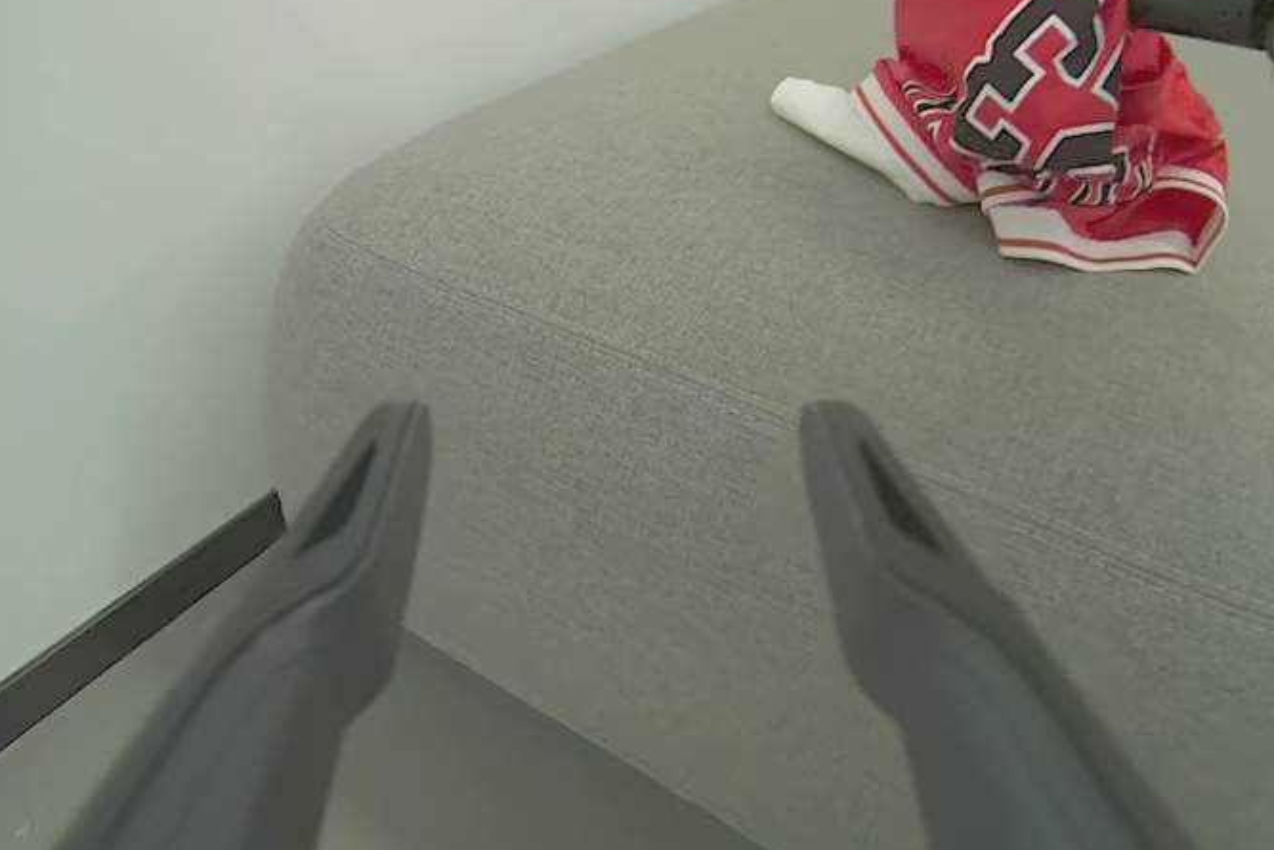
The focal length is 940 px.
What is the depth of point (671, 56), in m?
0.607
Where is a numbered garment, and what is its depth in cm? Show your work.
Location: (1036, 86)
Edge pixels: (893, 4), (1227, 208)
Size in pixels = √((1227 - 893)² + (208 - 4)²) = 391 px
Real size ≈ 16.3 cm
Distance = focal length × real size / size in pixels = 940 × 16.3 / 391 = 39.2 cm
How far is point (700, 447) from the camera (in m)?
0.363
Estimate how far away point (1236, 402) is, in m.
0.338
